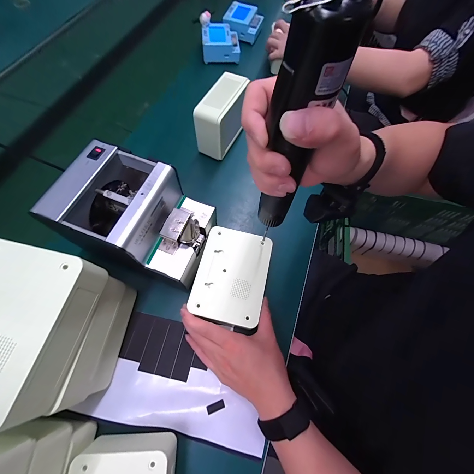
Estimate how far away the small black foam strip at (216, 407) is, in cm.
30.7
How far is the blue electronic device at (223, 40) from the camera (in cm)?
62.1
